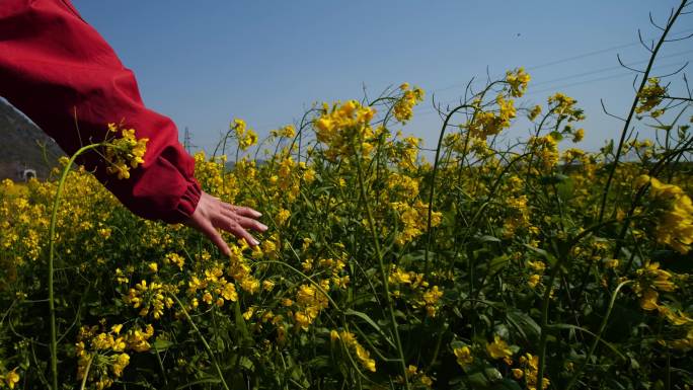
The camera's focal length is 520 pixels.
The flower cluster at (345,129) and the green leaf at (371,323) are 11.7 in apart.
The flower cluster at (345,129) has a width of 2.5 in.
